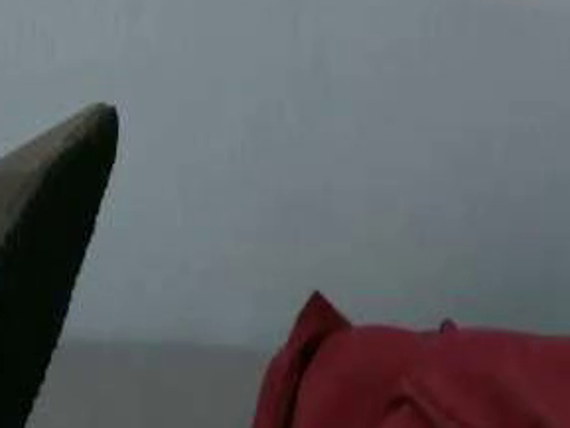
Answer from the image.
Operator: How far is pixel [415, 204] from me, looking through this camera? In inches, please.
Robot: 29.3
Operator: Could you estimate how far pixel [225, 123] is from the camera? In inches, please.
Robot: 27.9
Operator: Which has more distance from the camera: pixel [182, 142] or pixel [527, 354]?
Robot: pixel [182, 142]
